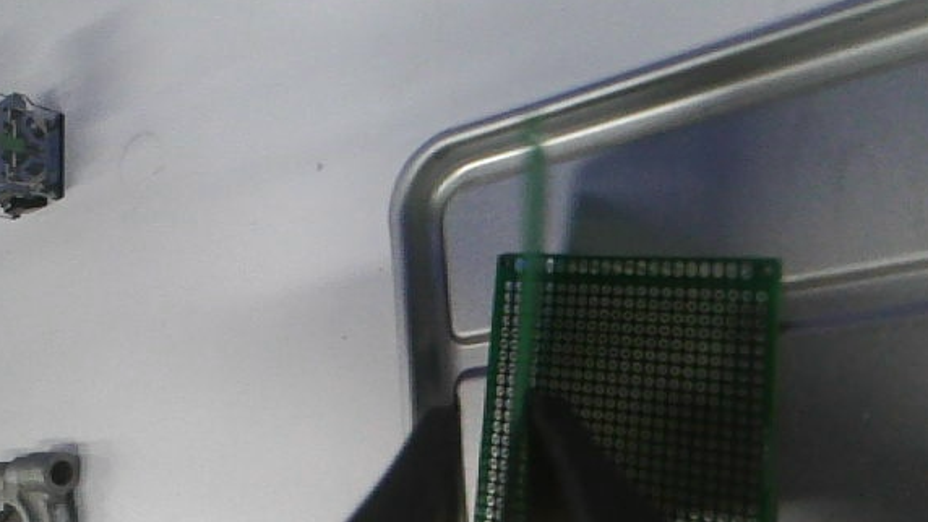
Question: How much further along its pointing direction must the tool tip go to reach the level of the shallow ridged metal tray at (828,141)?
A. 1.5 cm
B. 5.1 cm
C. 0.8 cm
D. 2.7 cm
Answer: B. 5.1 cm

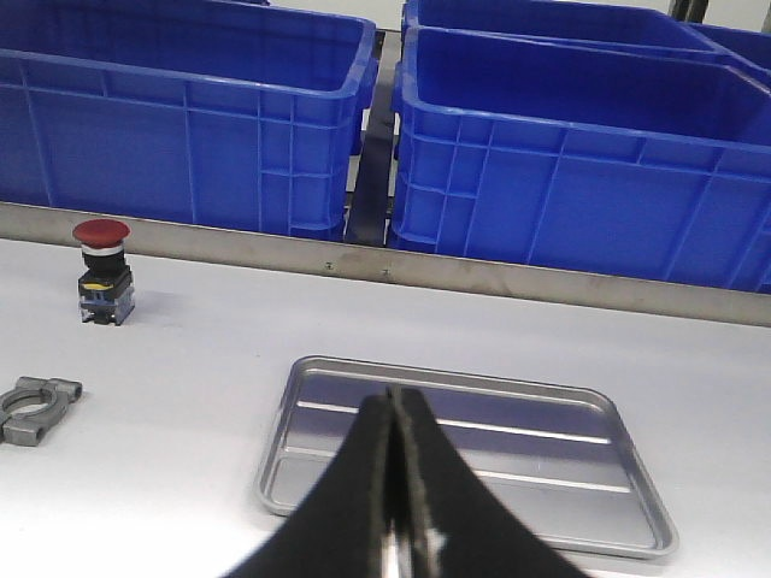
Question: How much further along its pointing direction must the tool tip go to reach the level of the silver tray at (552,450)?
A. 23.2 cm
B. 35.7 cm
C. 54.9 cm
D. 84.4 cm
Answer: A. 23.2 cm

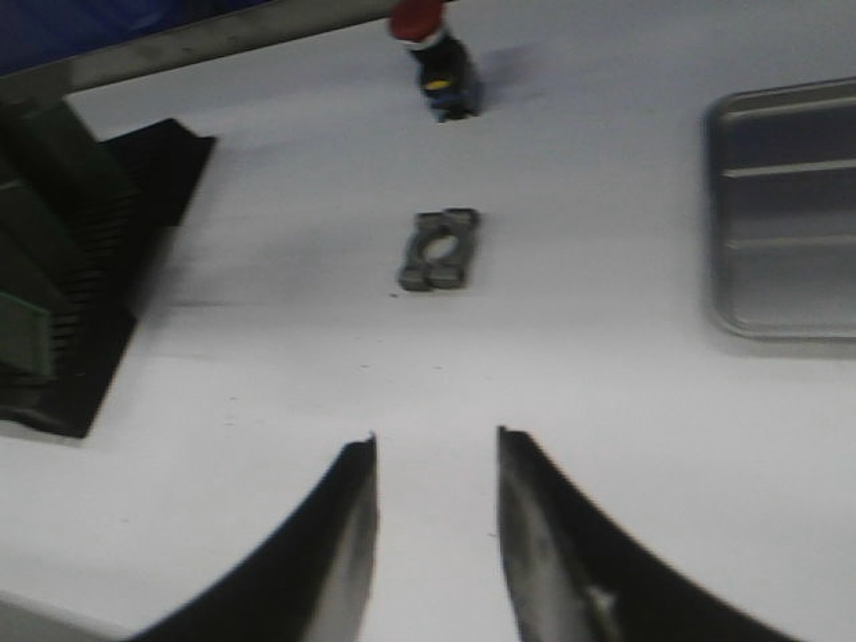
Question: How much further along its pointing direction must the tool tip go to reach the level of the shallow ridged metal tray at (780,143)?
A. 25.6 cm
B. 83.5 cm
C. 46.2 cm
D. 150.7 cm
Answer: A. 25.6 cm

